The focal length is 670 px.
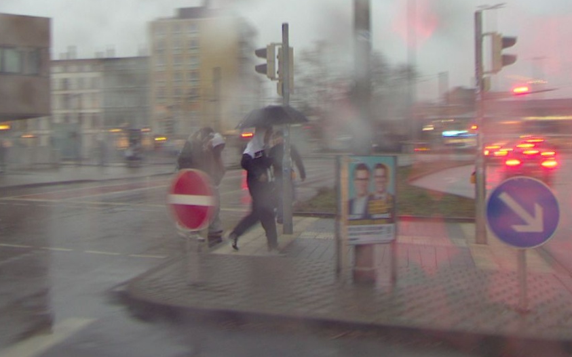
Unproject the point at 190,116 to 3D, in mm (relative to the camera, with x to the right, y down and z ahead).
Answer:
(-946, -586, 6539)

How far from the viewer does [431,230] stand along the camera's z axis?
20.5 ft

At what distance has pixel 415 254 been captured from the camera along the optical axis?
20.5ft

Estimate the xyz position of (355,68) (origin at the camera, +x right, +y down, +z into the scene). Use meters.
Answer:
(0.70, -1.11, 7.16)

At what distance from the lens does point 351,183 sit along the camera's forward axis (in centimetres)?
707

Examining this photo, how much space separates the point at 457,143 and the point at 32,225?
3.97m

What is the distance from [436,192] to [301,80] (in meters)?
1.75

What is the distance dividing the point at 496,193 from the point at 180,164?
286cm

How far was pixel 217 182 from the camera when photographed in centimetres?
654

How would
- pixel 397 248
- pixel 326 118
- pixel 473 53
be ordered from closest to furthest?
1. pixel 397 248
2. pixel 473 53
3. pixel 326 118

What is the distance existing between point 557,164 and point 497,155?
0.45m

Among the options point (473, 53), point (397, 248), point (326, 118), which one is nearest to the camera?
point (397, 248)

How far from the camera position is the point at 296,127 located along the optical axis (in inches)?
272

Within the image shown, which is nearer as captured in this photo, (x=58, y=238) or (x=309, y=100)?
(x=58, y=238)

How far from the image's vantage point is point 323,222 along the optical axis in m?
6.69

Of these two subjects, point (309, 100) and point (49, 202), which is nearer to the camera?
point (49, 202)

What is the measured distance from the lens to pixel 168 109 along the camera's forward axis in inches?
259

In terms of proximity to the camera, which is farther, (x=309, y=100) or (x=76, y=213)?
(x=309, y=100)

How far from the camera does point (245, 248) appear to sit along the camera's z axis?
21.4 feet

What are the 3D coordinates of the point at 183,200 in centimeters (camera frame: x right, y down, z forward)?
(-102, 21, 656)

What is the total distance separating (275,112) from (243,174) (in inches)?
27.1

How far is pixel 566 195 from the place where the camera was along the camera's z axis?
19.7 ft

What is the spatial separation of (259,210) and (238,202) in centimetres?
21
